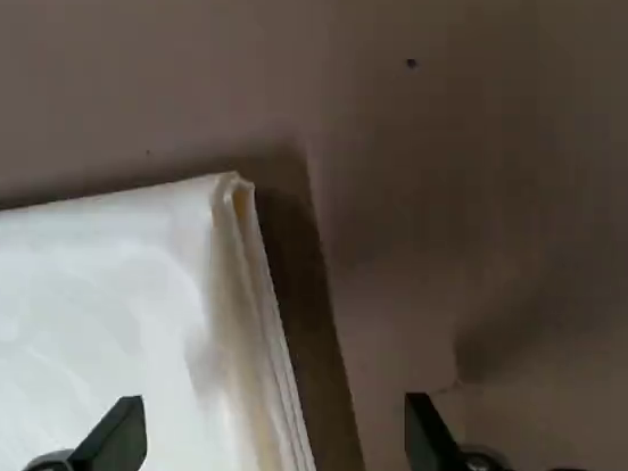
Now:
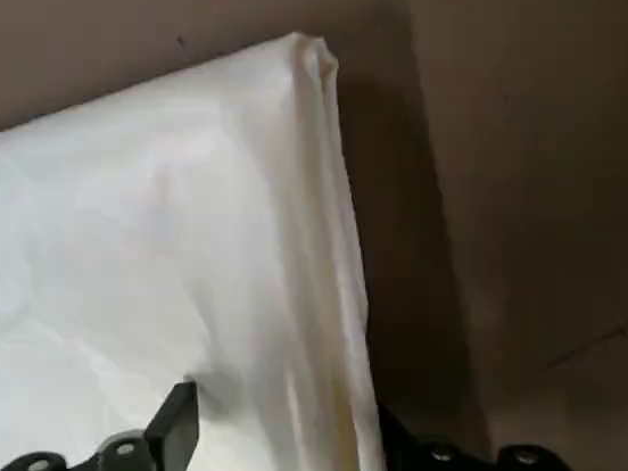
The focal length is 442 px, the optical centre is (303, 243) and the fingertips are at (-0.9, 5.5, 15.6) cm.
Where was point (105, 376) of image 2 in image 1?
[77, 386]
